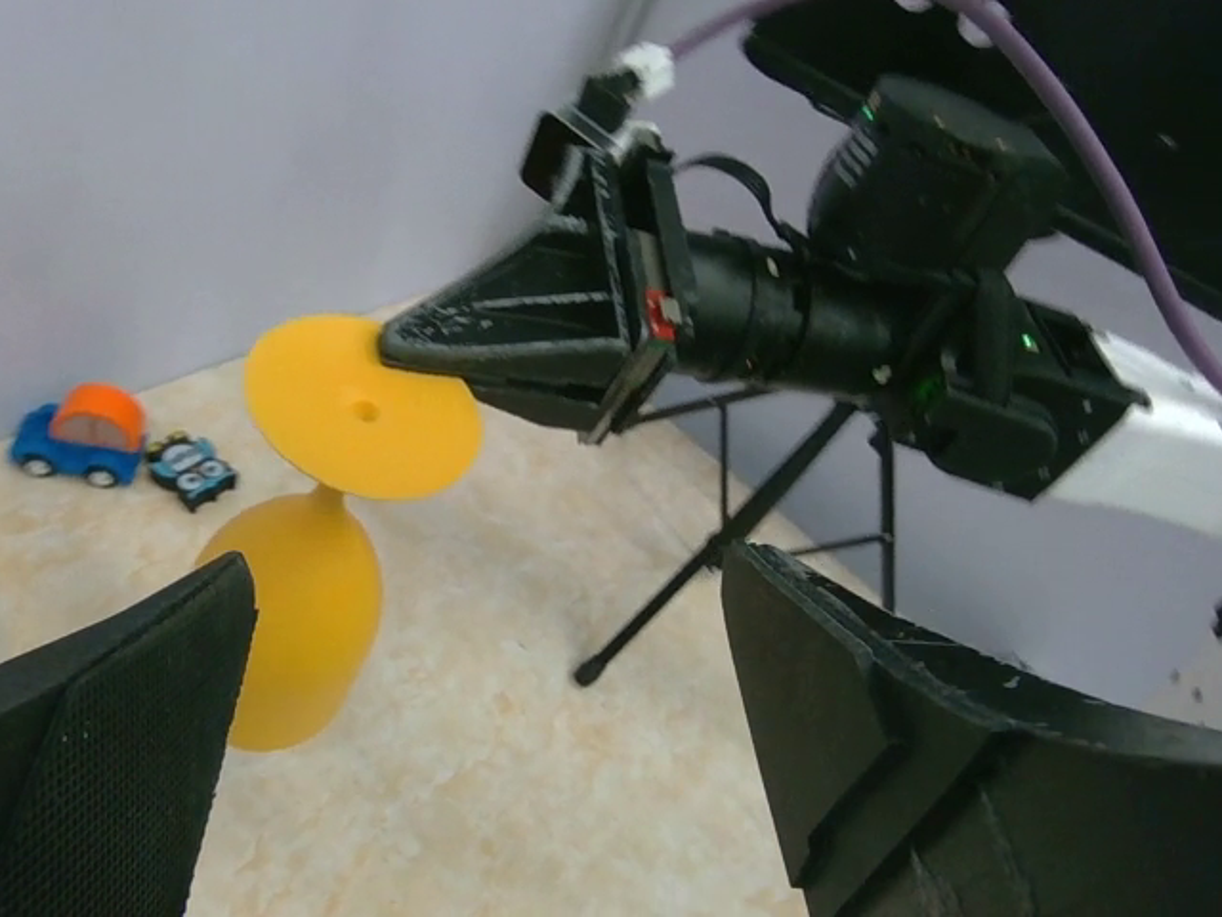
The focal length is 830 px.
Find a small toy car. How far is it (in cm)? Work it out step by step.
Position in the image: (77, 438)
Edges: (22, 422), (144, 442)
Size in pixels = sqrt((144 - 22)**2 + (442 - 422)**2) = 124 px
Physical size ~ 10.2 cm
Depth = focal length * physical size / size in pixels = 830 * 10.2 / 124 = 68.3 cm
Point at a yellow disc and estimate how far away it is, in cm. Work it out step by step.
Position in the image: (369, 425)
Edges: (258, 340), (457, 479)
Size in pixels = sqrt((457 - 258)**2 + (479 - 340)**2) = 243 px
Physical size ~ 7.4 cm
Depth = focal length * physical size / size in pixels = 830 * 7.4 / 243 = 25.3 cm
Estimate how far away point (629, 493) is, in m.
0.87
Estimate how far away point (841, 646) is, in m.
0.10
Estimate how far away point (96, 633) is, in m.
0.10
